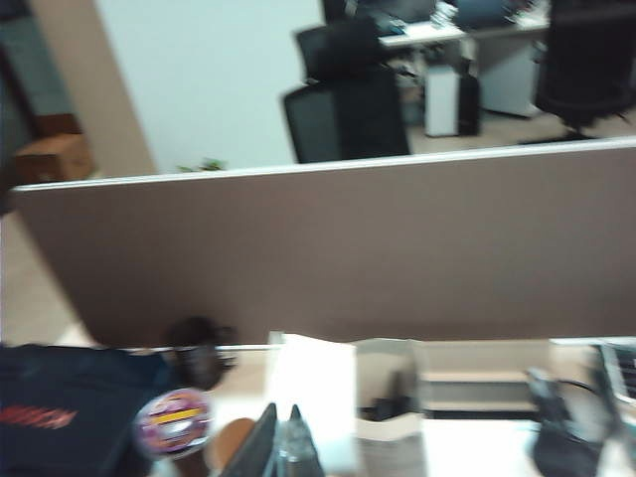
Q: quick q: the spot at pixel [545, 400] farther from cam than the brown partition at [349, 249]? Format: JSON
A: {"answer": false}
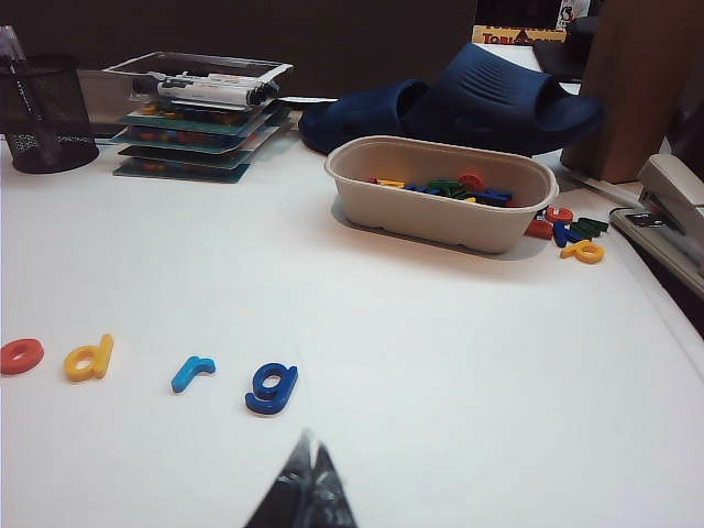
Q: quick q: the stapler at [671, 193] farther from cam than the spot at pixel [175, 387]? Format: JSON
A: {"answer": true}
